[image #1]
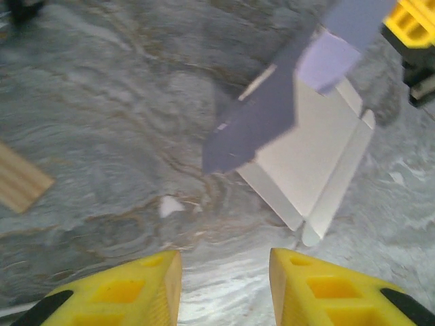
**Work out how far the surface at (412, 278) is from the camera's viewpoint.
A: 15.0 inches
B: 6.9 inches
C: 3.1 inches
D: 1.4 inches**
A

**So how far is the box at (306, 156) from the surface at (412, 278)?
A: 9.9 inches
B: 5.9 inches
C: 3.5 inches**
A

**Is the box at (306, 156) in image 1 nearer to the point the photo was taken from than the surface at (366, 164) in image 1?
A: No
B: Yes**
B

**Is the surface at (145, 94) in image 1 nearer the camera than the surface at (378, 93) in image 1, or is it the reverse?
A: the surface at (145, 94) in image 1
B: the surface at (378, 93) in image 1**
A

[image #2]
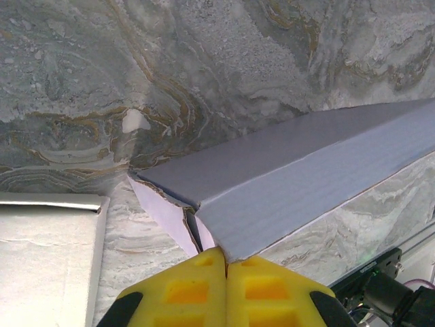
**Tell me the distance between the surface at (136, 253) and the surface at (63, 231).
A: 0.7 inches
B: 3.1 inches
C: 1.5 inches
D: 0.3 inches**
B

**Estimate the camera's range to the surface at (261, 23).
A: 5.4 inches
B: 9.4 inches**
B

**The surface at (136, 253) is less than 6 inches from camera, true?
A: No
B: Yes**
A

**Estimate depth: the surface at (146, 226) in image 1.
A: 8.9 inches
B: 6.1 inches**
A

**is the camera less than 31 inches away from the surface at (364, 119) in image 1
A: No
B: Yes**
B

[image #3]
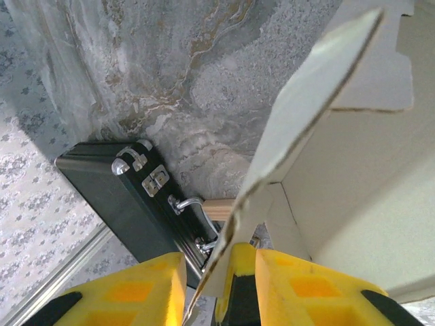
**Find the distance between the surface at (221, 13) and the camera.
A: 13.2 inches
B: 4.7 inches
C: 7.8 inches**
C

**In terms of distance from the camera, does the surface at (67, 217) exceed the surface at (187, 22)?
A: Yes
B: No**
A

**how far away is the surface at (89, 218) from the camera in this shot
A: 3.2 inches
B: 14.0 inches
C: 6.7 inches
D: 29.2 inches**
D

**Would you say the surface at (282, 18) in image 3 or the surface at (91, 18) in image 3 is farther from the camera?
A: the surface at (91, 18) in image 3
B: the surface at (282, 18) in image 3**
A

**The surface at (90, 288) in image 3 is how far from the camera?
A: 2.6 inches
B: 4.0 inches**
A

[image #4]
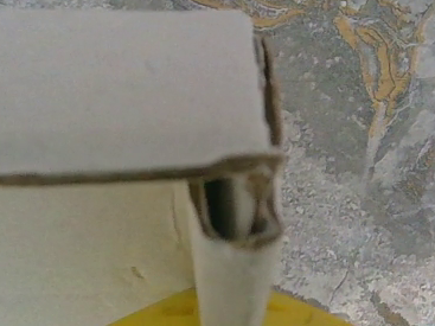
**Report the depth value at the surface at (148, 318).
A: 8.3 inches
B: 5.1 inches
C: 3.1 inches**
C

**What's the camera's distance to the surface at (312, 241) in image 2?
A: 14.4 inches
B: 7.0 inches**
A

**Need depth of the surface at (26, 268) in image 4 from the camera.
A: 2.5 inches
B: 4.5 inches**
B

